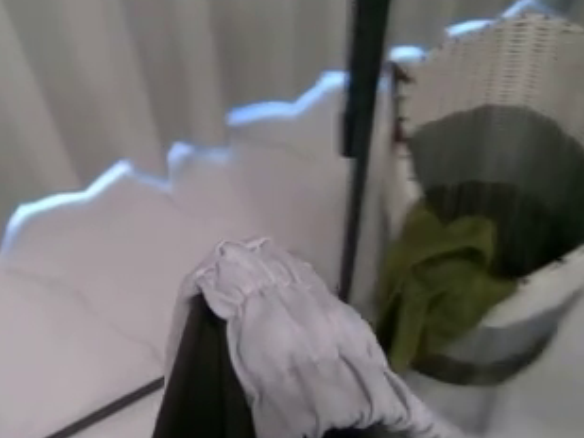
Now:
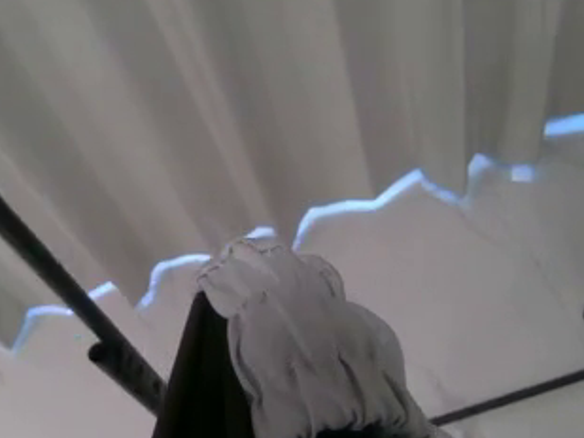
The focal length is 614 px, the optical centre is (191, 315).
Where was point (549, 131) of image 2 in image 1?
[232, 118]
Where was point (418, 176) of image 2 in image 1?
[125, 166]
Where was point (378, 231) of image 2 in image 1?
[92, 221]
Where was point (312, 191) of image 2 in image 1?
[19, 188]
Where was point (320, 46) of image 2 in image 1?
out of view
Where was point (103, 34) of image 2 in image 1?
out of view
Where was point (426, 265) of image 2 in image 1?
[138, 246]
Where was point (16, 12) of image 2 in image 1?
out of view
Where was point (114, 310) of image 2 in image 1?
out of view
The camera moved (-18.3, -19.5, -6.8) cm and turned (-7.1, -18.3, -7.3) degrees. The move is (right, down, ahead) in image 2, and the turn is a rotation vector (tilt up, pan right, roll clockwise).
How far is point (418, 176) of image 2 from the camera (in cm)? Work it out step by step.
Same point in image 1: (125, 166)
Lens distortion: small
Without the rotation = (125, 166) rotated by (7.1, 18.3, 7.3) degrees = (351, 83)
Shift in y = 83 - 176 = -93 px
Pixels from centre = 83 - 315 = -232 px
Depth = (focal length × move down - pixels from centre × move ahead) / shift = (614 × (-19.5) - (-232) × (-6.8)) / (-93) = (-11973 - 1577.6) / (-93) = -13550.6 / (-93) = 145.7 cm
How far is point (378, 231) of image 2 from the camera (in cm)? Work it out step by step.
Same point in image 1: (92, 221)
Lens distortion: small
Without the rotation = (92, 221) rotated by (7.1, 18.3, 7.3) degrees = (308, 141)
Shift in y = 141 - 231 = -90 px
Pixels from centre = 141 - 315 = -174 px
Depth = (focal length × move down - pixels from centre × move ahead) / shift = (614 × (-19.5) - (-174) × (-6.8)) / (-90) = (-11973 - 1183.2) / (-90) = -13156.2 / (-90) = 146.2 cm
